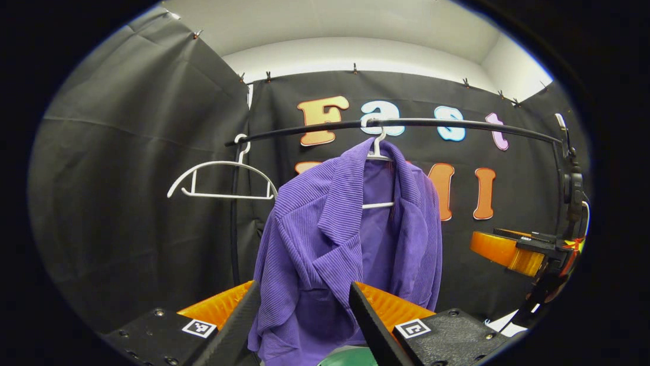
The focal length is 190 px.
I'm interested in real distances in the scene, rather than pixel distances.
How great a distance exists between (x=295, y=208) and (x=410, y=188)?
20.7cm

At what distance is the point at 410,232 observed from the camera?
0.300 metres

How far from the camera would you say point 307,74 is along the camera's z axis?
1029mm

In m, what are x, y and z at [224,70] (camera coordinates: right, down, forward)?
(-0.522, -0.718, 0.748)

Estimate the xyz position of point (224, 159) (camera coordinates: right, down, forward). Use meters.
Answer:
(-0.467, -0.135, 0.789)

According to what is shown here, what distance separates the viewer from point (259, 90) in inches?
42.63

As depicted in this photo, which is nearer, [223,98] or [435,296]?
[435,296]

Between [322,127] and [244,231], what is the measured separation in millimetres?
711

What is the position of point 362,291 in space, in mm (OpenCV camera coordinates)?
(30, 91, 118)

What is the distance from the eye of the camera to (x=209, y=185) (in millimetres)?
666

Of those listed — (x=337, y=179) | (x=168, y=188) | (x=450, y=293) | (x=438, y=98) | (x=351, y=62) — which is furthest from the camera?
(x=351, y=62)

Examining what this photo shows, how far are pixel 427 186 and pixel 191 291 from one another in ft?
2.621

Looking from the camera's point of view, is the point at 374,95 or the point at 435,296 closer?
the point at 435,296

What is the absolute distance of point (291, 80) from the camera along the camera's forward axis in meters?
1.047

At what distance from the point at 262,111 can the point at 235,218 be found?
88.9 centimetres

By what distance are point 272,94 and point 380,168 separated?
1.031 metres

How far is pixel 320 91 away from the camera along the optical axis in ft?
3.270

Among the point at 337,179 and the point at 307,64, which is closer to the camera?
the point at 337,179

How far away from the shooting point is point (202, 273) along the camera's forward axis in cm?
51.2

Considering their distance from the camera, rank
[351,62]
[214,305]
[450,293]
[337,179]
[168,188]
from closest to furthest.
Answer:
[214,305], [337,179], [168,188], [450,293], [351,62]

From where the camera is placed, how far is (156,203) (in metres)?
0.381

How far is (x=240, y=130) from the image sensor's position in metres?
0.963

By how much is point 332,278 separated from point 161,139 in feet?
2.061
